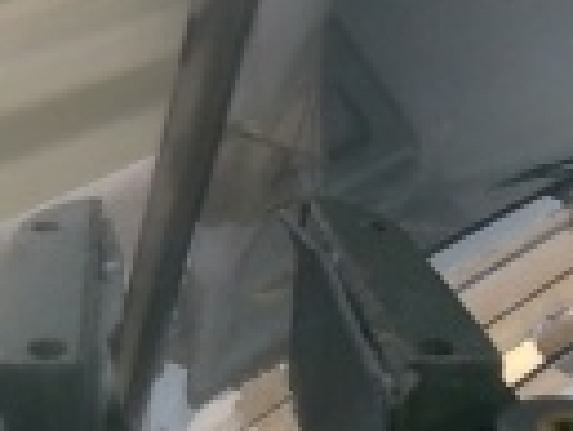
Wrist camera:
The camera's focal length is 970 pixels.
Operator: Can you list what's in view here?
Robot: Two dark gripper jaws with holes in them, a slanted dark rod, some greyish see-through sheeting, and a slatted surface are in view.
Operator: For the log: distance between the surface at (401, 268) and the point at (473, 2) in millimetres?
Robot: 51 mm
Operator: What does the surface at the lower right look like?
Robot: Light brown slats with dark gaps
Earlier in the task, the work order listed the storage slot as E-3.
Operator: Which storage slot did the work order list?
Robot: The work order listed storage slot E-3.
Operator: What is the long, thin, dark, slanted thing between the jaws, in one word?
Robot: Rod
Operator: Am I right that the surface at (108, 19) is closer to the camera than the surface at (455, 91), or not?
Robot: no
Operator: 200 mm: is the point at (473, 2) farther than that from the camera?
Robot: no
